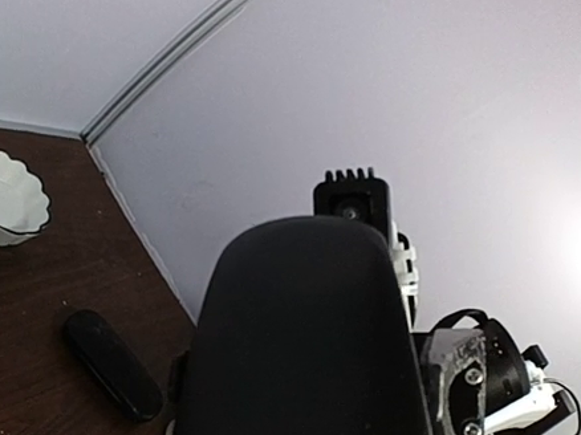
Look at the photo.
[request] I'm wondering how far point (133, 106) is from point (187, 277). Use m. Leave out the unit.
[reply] 0.360
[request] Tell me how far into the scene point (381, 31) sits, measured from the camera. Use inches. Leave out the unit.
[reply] 28.3
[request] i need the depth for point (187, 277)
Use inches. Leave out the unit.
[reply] 32.3
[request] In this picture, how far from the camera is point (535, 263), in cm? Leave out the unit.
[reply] 65.5
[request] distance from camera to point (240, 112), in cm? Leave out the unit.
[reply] 78.7
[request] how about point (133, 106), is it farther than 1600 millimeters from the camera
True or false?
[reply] false
